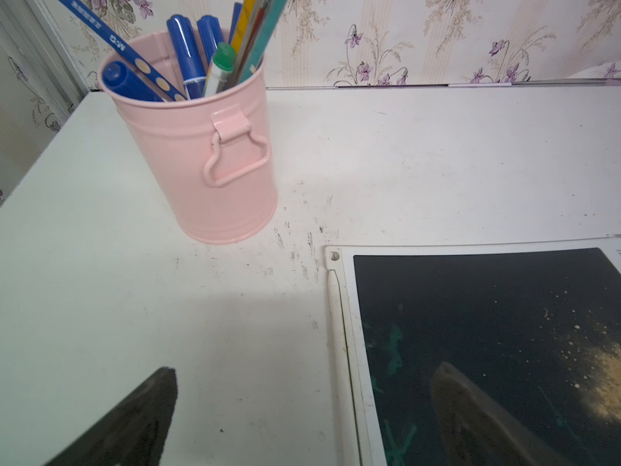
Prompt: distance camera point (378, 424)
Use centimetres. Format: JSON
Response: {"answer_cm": 15.2}

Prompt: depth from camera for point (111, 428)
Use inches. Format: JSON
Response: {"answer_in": 2.6}

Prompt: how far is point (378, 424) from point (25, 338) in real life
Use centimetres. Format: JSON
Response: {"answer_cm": 24.1}

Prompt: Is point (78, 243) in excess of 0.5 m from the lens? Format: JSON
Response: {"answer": false}

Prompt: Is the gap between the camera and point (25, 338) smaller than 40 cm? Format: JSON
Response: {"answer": true}

